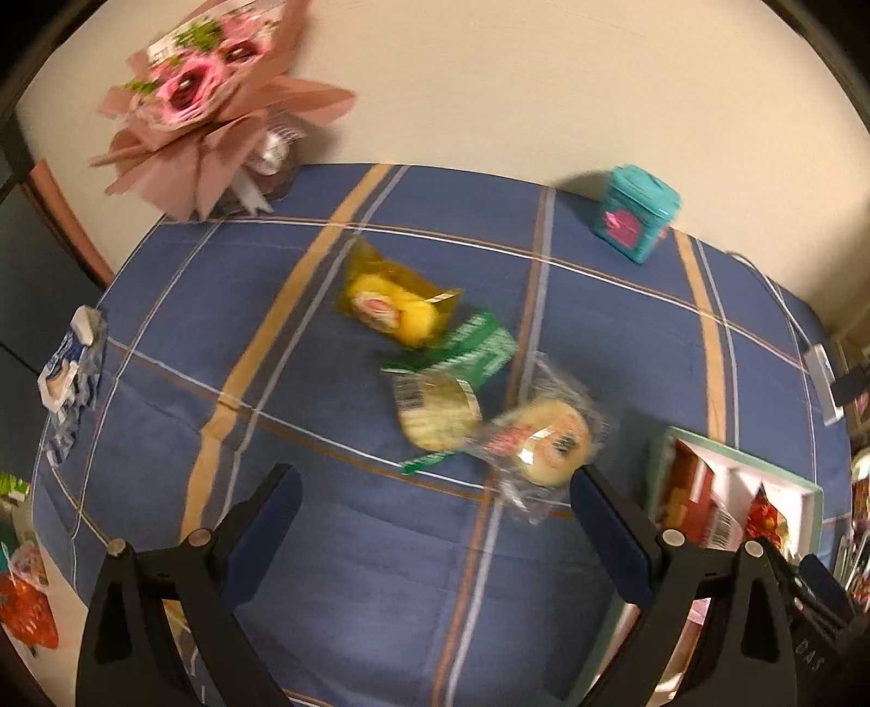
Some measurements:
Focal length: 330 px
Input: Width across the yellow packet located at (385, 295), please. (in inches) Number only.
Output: 2.2
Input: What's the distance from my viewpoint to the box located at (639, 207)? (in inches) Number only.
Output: 10.2
